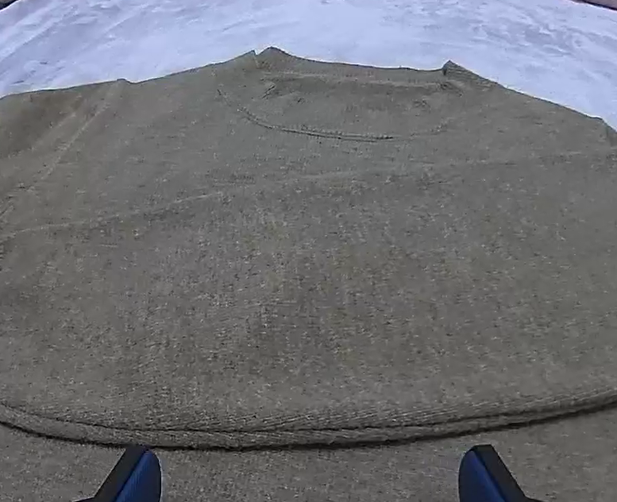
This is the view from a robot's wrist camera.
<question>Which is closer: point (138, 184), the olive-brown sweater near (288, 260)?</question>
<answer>olive-brown sweater near (288, 260)</answer>
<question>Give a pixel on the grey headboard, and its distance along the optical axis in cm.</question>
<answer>No grey headboard visible.</answer>
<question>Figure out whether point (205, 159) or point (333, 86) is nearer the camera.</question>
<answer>point (205, 159)</answer>
